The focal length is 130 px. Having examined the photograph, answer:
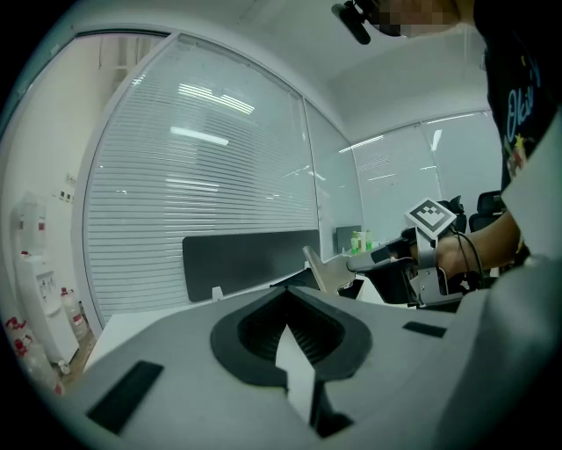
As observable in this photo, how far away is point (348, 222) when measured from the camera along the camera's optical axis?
140.8 centimetres

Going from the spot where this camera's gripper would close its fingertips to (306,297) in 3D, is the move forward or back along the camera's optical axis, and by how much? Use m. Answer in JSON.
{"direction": "back", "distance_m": 0.023}

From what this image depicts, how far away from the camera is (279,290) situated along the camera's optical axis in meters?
0.10

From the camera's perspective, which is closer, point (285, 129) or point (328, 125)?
point (285, 129)

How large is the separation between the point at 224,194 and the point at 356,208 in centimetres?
168.5

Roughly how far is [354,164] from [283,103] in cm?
153.9

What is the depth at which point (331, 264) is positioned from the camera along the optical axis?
0.811ft

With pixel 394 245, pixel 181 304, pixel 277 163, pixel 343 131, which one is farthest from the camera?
pixel 343 131

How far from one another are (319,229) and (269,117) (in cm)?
87.7

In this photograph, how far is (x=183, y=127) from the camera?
1.347 ft

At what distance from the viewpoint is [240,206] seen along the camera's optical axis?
1.905 feet

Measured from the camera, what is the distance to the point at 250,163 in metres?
0.64

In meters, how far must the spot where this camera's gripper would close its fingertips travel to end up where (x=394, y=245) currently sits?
0.18

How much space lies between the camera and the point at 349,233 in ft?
4.24

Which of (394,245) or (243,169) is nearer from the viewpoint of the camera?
(394,245)

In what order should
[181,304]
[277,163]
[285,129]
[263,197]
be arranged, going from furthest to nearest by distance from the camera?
[285,129] > [277,163] > [263,197] > [181,304]

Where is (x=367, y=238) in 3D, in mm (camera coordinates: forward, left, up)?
(1111, -783, -153)

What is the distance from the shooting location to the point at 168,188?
0.38 m

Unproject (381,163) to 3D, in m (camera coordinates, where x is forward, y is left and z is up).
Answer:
(1.643, -1.487, 0.900)

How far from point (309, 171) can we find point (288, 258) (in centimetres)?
67.7

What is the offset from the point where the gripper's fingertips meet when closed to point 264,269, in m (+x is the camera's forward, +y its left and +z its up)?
(0.488, 0.096, -0.168)

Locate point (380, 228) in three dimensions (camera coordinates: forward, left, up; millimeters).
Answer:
(1695, -1428, -86)

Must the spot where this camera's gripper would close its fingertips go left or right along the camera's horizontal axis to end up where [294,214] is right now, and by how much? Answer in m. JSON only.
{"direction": "right", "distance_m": 0.061}

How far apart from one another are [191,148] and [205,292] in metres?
0.57

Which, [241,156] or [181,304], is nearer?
[181,304]

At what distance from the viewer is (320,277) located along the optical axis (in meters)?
0.24

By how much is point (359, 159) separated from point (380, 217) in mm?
994
